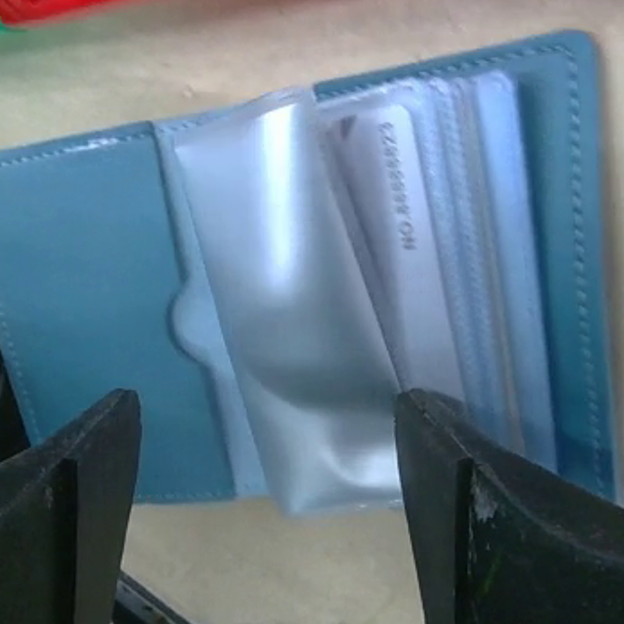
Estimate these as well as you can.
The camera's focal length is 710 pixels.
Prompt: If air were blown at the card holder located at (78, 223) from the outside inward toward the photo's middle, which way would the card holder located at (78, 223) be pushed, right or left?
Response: right

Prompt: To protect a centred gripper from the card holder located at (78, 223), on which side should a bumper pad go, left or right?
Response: left

